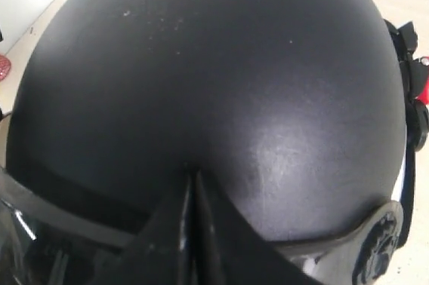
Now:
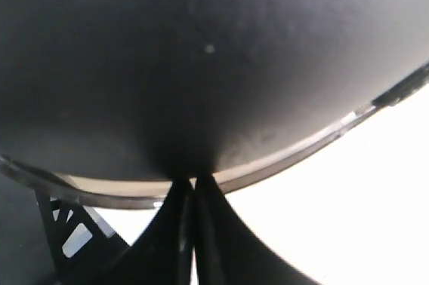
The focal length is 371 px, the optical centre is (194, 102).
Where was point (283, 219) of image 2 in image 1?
out of view
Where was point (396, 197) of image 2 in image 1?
out of view
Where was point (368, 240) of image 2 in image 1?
out of view
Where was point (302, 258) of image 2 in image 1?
out of view
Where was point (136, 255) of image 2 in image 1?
on the gripper
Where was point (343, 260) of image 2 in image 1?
out of view
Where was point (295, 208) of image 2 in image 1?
out of view
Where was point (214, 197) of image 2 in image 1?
on the gripper
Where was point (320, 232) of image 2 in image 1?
out of view
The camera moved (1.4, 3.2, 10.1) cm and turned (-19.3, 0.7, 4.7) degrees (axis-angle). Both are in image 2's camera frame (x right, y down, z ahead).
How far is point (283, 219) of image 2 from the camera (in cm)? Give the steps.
Same point in image 1: out of view, so can't triangulate
Depth by eye ≈ 35.4 cm
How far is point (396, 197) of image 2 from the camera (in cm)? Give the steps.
Same point in image 1: out of view, so can't triangulate
Depth by eye ≈ 32.1 cm
